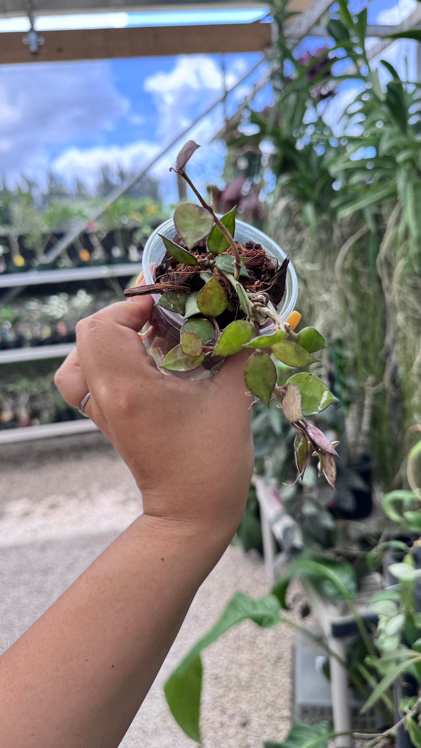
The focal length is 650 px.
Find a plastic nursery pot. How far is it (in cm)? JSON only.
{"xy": [173, 321], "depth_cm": 30.4}
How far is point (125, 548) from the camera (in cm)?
26.9
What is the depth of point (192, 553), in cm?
27.3
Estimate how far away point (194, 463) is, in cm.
27.7
